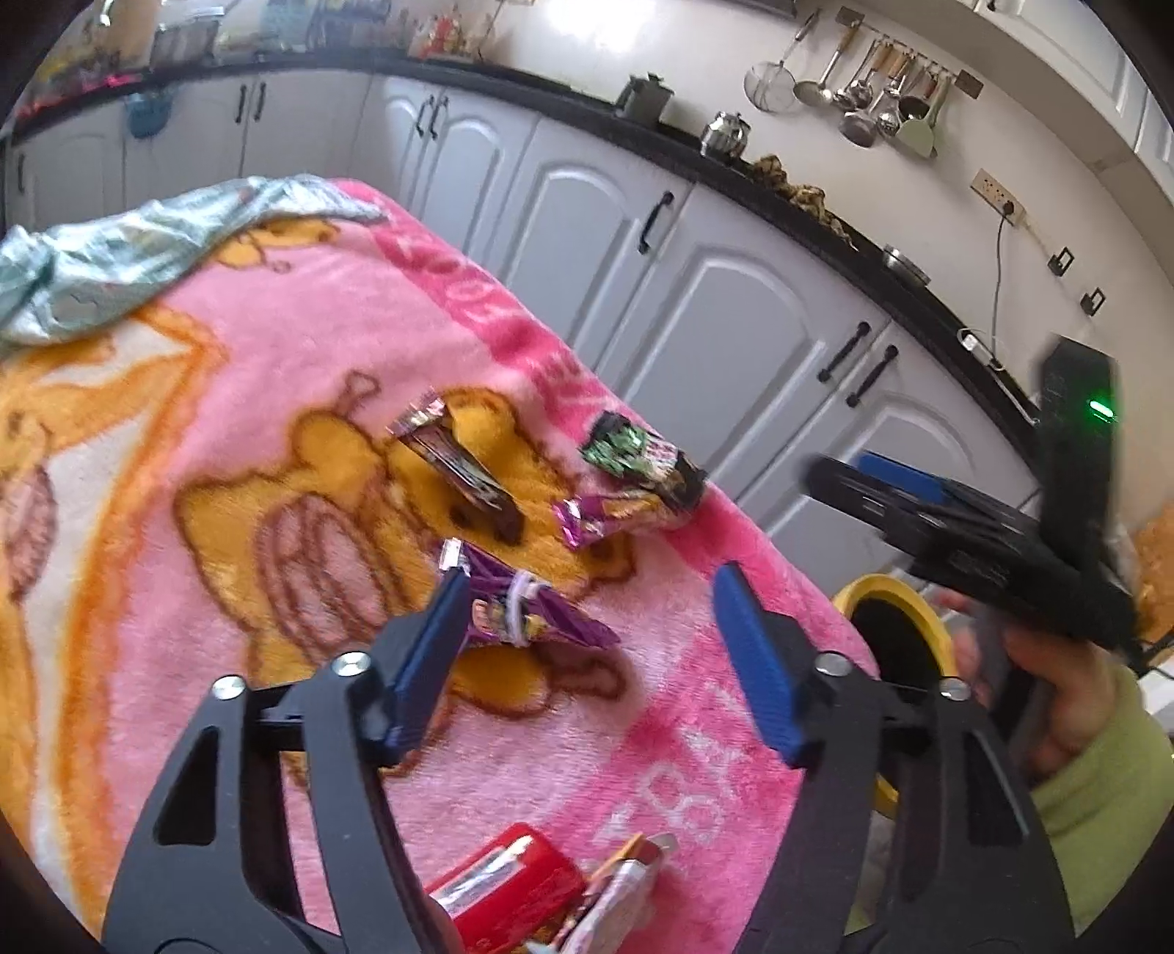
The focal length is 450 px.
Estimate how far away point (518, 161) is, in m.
0.836
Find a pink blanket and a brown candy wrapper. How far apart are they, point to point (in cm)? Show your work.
Pink blanket: at (213, 505), depth ≈ 15.8 cm
Brown candy wrapper: at (425, 425), depth ≈ 21.7 cm
Gap across the image ≈ 10.1 cm
Depth gap = 21.7 - 15.8 = 5.9 cm
Straight-line distance = √(gap across the image² + depth gap²) = √(10.1² + 5.9²) = 11.7 cm
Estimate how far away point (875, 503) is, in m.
0.149
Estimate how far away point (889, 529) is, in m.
0.141
